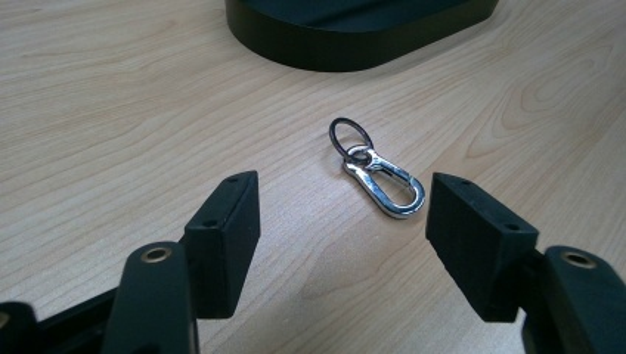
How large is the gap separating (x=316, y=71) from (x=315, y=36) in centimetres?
2.5

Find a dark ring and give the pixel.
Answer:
(334, 136)

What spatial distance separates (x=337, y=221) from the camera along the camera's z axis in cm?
15.2

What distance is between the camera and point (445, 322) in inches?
5.04

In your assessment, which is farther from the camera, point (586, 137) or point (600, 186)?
point (586, 137)

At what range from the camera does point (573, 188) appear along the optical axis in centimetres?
18.2

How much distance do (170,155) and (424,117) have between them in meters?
0.15

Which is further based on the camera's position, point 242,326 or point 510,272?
point 242,326

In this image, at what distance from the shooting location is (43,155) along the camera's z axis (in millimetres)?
157

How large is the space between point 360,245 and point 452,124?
112 mm

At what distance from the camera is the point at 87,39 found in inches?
8.64

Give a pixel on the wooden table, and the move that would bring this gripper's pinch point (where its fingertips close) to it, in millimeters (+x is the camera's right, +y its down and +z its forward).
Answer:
(111, 89), offset (-131, -59, 79)

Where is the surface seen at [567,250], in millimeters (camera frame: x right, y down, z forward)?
(53, 15, 66)

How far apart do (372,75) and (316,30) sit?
5.2cm

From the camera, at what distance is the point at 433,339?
0.405 feet

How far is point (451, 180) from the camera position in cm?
9.2

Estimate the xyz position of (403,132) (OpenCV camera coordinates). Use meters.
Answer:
(0.057, -0.027, 0.196)

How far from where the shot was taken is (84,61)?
8.05 inches
